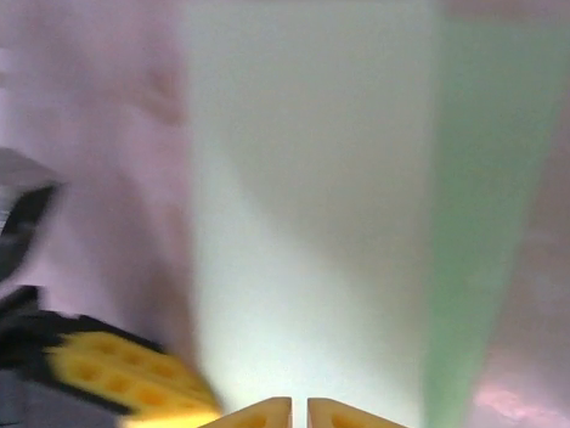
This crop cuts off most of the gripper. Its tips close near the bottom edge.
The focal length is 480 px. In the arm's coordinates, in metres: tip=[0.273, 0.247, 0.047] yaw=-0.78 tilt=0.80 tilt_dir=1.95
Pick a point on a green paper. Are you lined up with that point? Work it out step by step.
Green paper: pixel (504, 74)
Spot straight below the gripper: (410, 359)
Gap right in the picture ≈ 0.019 m
Gap up in the picture ≈ 0.067 m
Picture right, in the arm's axes = (cos(yaw), sin(yaw)) = (cos(-0.78), sin(-0.78)) = (0.711, -0.703)
Picture up, in the arm's axes = (-sin(yaw), cos(yaw)) = (0.703, 0.711)
Move = gap right × picture right + gap up × picture up = 0.019 × (0.711, -0.703) + 0.067 × (0.703, 0.711) = (0.061, 0.034) m
Goal = tip + move = (0.273, 0.247) + (0.061, 0.034) = (0.334, 0.281) m
Distance to move = √(0.061² + 0.034²) = 0.070 m
Lined up (within 0.02 m)? 0.070 ≥ 0.02, so no
